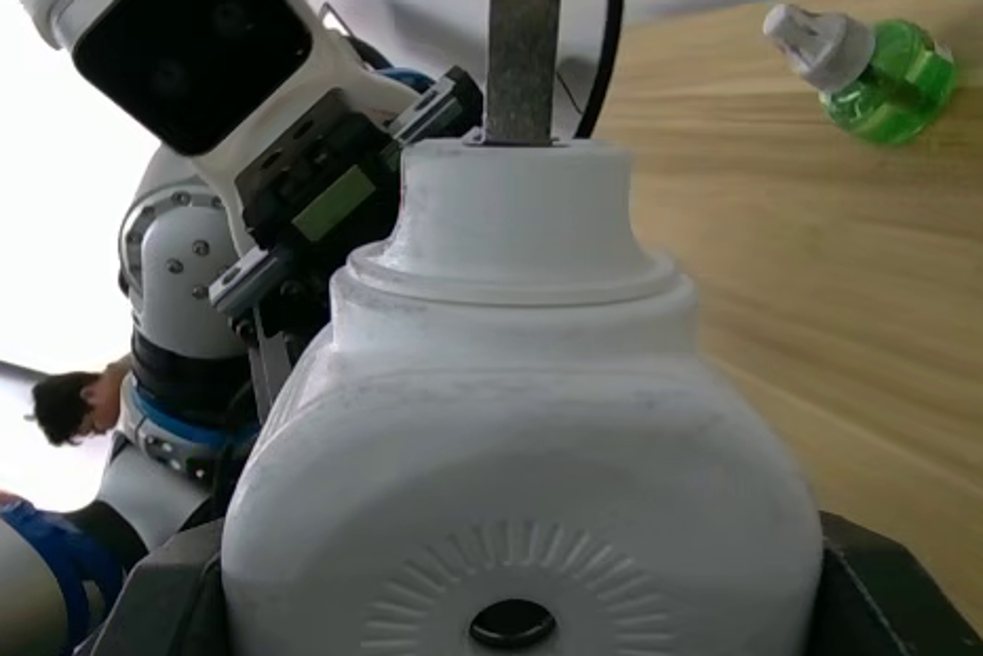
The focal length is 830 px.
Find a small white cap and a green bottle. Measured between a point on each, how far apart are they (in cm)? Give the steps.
Small white cap: pixel (830, 47), depth ≈ 31.7 cm
Green bottle: pixel (884, 74), depth ≈ 32.3 cm
Difference in the image plane ≈ 2.6 cm
Depth difference = 32.3 − 31.7 = 0.6 cm
Total distance = √(difference in the image plane² + depth difference²) = √(2.6² + 0.6²) = 2.7 cm
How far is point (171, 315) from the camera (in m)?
0.283
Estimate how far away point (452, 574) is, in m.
0.075
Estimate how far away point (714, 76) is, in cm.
48.2
